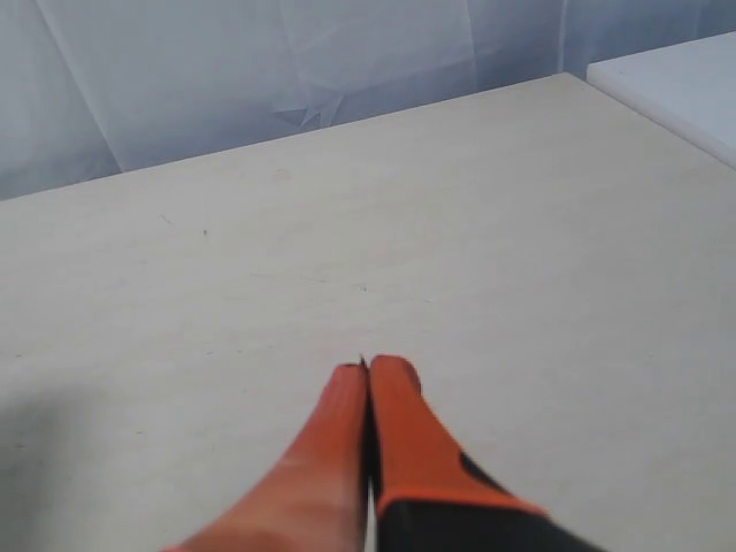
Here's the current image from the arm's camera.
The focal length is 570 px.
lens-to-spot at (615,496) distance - 27.0 centimeters
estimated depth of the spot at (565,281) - 39.5 centimeters
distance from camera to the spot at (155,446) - 33.6 centimeters
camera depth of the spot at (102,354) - 41.0 centimeters
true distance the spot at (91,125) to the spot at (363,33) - 33.9 centimeters
